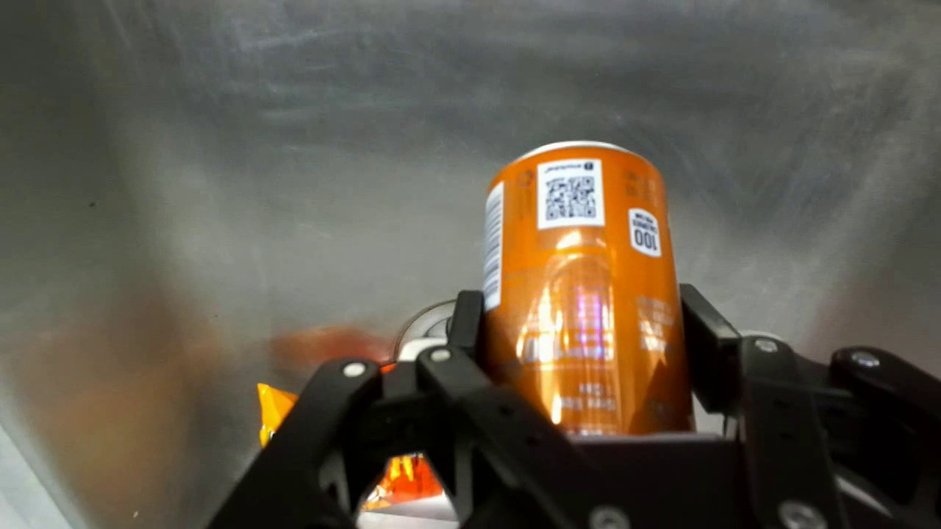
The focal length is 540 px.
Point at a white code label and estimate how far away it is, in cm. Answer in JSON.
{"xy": [645, 226], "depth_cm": 14.6}
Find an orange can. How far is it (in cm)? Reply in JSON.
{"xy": [583, 324], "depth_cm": 13.1}
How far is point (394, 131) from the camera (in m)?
0.252
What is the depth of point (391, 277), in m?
0.309
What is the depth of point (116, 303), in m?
0.244
